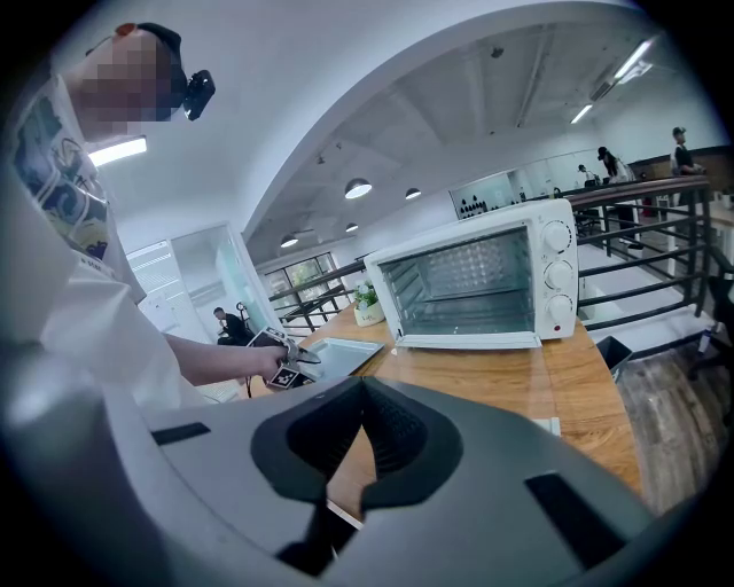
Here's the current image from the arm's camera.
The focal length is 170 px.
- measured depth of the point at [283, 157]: 140 cm.
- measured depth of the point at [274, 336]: 38 cm.
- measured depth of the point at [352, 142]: 281 cm.
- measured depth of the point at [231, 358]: 28 cm.
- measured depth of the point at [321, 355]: 59 cm.
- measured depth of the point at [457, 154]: 380 cm.
